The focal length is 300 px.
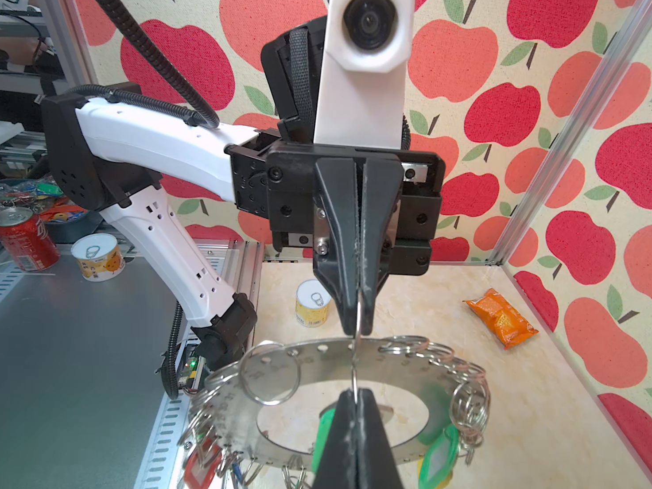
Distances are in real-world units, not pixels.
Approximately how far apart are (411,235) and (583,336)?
2.459 ft

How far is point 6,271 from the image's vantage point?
681mm

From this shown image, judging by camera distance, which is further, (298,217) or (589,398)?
(589,398)

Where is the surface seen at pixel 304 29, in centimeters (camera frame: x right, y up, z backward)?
(-1.3, 13.5, -19.8)

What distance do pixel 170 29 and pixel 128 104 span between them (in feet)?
1.02

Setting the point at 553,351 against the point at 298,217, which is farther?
the point at 553,351

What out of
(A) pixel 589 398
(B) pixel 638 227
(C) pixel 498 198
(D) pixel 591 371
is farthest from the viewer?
(C) pixel 498 198

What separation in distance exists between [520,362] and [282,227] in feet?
2.26

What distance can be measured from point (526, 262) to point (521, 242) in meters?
0.06

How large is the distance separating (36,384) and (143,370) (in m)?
0.15

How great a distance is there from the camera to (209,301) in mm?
461

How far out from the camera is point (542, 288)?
29.79 inches

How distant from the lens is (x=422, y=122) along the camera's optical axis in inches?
25.18

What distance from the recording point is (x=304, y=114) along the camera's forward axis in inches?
8.93

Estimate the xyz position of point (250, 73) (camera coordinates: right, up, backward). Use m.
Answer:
(-0.141, 0.307, -0.576)

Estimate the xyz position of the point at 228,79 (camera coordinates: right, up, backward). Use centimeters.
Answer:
(-18.2, 29.6, -58.2)

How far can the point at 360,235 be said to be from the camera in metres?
0.13

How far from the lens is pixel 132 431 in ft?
1.61

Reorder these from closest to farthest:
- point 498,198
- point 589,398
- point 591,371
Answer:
point 589,398
point 591,371
point 498,198

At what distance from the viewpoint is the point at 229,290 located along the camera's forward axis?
1.617 feet

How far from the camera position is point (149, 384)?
543 millimetres

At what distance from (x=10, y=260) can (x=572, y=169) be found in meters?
1.29

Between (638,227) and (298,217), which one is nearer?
(298,217)
